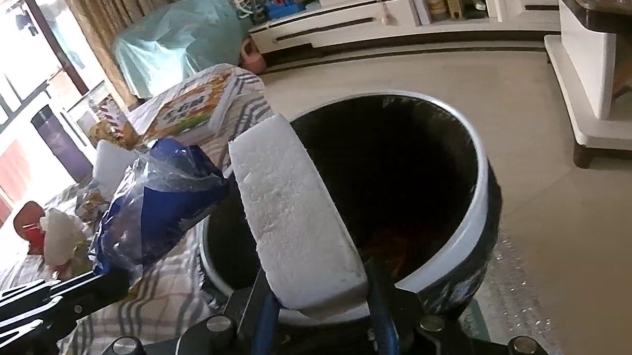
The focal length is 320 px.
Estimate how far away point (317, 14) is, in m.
1.625
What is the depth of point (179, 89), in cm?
68.2
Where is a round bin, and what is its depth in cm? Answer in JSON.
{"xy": [405, 170], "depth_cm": 28.2}
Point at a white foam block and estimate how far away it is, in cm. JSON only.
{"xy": [310, 259], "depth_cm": 9.6}
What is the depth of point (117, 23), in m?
1.997
